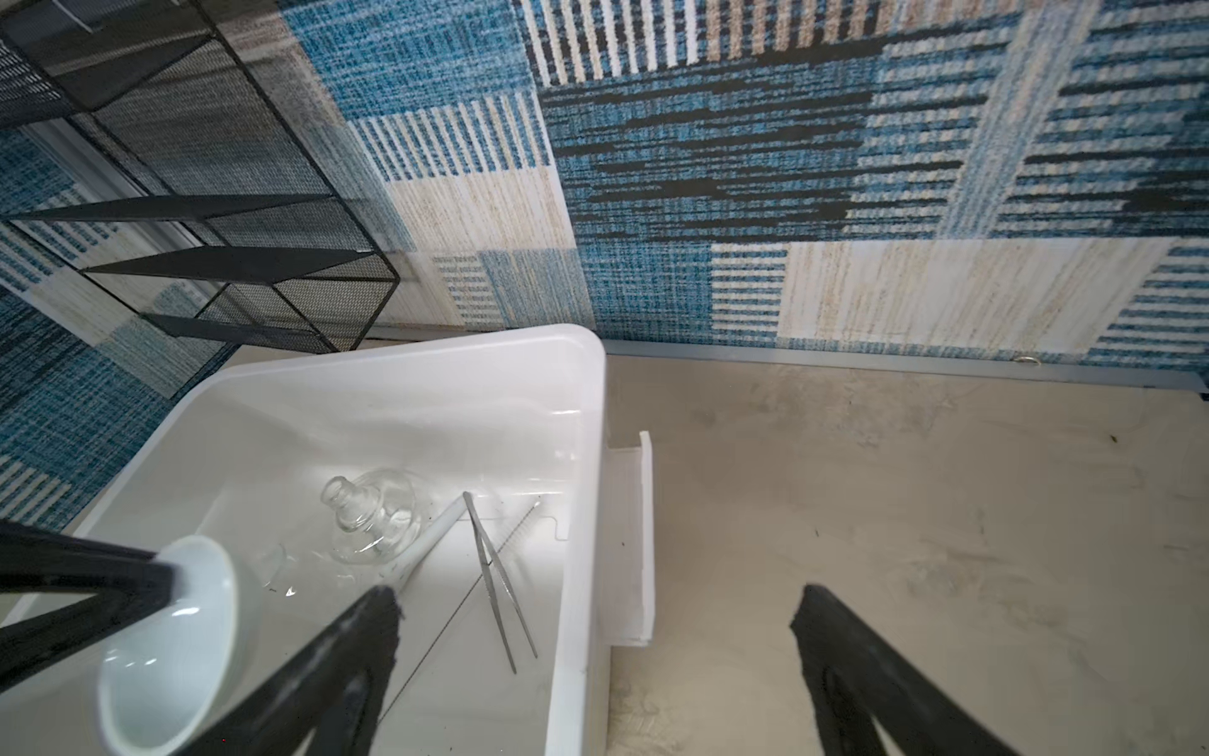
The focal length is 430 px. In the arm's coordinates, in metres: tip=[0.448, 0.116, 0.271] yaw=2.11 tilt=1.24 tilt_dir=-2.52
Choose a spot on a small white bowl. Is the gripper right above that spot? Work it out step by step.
Small white bowl: pixel (174, 659)
Where the gripper would land: (679, 741)
Error right in the image ~ -0.175 m
Error up in the image ~ 0.011 m
Image right, in the arm's axes = (cos(yaw), sin(yaw)) = (cos(2.11), sin(2.11)) = (-0.513, 0.858)
Image up, in the arm's axes = (-sin(yaw), cos(yaw)) = (-0.858, -0.513)
Move = error right * image right + error up * image up = -0.175 * (-0.513, 0.858) + 0.011 * (-0.858, -0.513) = (0.080, -0.156) m
New position = tip + move = (0.448, 0.116) + (0.080, -0.156) = (0.528, -0.040) m
Length of the move = sqrt(0.080**2 + (-0.156)**2) = 0.175 m
Lined up (within 0.02 m)? 0.175 >= 0.02, so no
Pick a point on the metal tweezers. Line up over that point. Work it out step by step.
Metal tweezers: pixel (480, 533)
Where the gripper would land: (679, 741)
Error right in the image ~ -0.157 m
Error up in the image ~ 0.139 m
Image right, in the arm's axes = (cos(yaw), sin(yaw)) = (cos(2.11), sin(2.11)) = (-0.513, 0.858)
Image up, in the arm's axes = (-sin(yaw), cos(yaw)) = (-0.858, -0.513)
Move = error right * image right + error up * image up = -0.157 * (-0.513, 0.858) + 0.139 * (-0.858, -0.513) = (-0.039, -0.206) m
New position = tip + move = (0.448, 0.116) + (-0.039, -0.206) = (0.409, -0.090) m
Length of the move = sqrt((-0.039)**2 + (-0.206)**2) = 0.210 m
Already lined up (within 0.02 m)? 0.210 >= 0.02, so no
